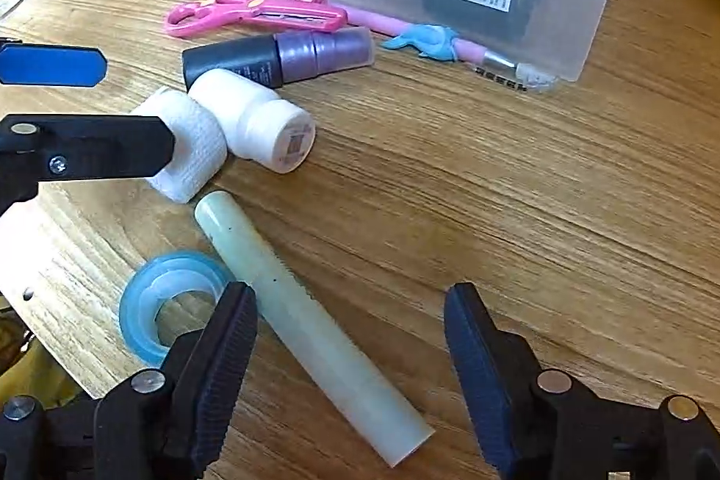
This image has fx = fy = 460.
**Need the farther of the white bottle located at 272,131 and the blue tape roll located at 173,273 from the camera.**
For the white bottle located at 272,131 versus the blue tape roll located at 173,273, the deeper object is the white bottle.

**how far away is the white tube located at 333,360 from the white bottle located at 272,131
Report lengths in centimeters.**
From the white bottle located at 272,131 to the white tube located at 333,360 it is 8.1 centimeters.

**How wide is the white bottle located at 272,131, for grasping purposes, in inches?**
To grasp the white bottle located at 272,131, the gripper must open about 1.1 inches.

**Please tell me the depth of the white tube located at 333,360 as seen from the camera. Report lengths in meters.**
The camera sees the white tube located at 333,360 at a depth of 0.113 meters.

